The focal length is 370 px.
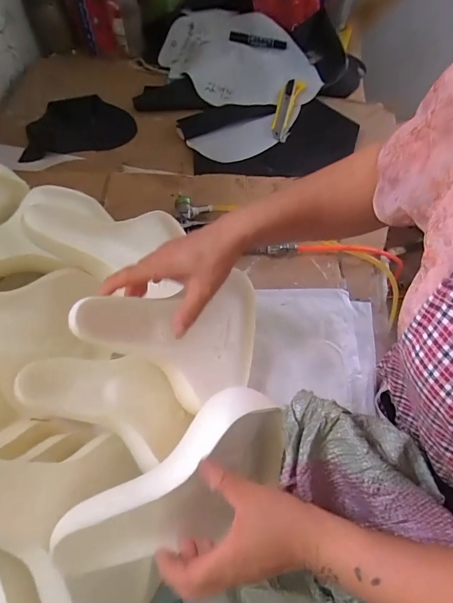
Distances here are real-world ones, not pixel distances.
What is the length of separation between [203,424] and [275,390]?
0.674 feet

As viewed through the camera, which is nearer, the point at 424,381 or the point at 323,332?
the point at 424,381

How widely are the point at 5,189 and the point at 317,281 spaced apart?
50.7 cm

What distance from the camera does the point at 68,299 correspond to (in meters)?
0.478

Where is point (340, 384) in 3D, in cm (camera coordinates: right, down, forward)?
(17.2, 12.6, 56.0)

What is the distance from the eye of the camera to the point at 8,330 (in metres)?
0.445

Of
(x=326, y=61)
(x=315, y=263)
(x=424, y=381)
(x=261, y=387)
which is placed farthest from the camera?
(x=326, y=61)

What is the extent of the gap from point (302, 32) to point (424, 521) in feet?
3.375

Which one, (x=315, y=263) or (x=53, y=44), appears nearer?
(x=315, y=263)

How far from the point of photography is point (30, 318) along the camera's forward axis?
458 millimetres

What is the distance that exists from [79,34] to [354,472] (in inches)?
43.04

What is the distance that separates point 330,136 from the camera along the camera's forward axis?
78.2 cm

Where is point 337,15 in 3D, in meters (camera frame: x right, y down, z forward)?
(0.287, -0.743, 0.962)

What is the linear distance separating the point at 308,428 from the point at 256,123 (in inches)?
27.04

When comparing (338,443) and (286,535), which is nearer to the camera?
(286,535)

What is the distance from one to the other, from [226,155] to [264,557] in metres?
0.747

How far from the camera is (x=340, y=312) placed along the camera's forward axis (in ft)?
2.012

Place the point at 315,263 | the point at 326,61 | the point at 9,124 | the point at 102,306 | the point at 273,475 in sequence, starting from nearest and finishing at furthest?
the point at 102,306 → the point at 273,475 → the point at 315,263 → the point at 9,124 → the point at 326,61

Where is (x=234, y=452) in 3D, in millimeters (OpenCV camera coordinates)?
(9, 177, 434)

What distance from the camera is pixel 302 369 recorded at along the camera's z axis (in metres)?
0.577

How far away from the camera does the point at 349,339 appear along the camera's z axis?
0.593 meters

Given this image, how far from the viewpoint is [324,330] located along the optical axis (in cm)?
60.0

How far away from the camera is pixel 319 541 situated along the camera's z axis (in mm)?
298
